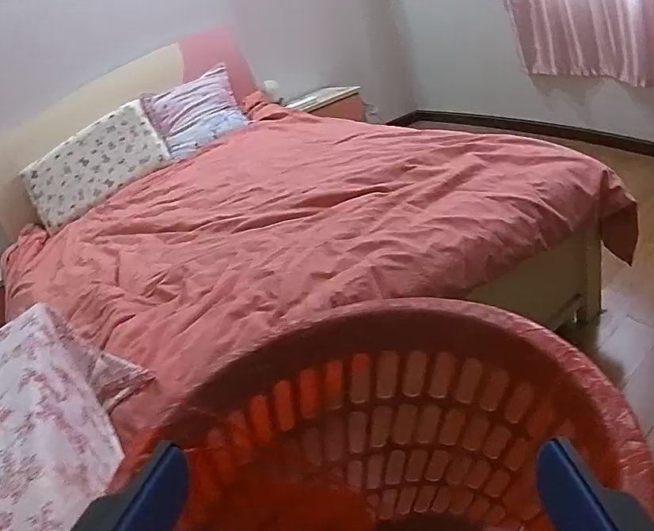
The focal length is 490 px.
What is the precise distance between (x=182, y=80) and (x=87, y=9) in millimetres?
675

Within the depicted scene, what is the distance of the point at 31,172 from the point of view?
193.1 centimetres

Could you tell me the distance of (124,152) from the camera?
207.5 cm

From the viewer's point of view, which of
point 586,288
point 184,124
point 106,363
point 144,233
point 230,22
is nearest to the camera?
point 106,363

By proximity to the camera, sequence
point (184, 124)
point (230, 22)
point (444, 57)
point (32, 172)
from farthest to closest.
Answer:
1. point (444, 57)
2. point (230, 22)
3. point (184, 124)
4. point (32, 172)

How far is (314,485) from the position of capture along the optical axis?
0.342 m

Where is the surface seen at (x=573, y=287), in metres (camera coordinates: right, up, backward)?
(0.619, -0.044, -1.117)

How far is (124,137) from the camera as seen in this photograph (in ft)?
6.849

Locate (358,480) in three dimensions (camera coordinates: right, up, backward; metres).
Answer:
(0.023, -0.170, -0.358)

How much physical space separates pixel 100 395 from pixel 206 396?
1.516 feet

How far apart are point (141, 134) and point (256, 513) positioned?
2.140 m

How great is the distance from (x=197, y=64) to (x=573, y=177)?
6.600ft

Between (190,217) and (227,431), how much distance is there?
1.214m

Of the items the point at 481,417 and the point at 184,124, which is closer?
the point at 481,417

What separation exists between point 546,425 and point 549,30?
2372mm

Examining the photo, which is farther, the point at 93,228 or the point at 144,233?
the point at 93,228

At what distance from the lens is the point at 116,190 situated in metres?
2.037

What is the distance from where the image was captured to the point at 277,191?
1.365 meters

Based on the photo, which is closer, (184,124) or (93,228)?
(93,228)

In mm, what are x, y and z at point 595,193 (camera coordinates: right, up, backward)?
(577, 172, -941)

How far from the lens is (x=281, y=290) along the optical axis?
2.741 feet

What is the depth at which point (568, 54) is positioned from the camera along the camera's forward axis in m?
2.022

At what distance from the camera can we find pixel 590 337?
3.738ft
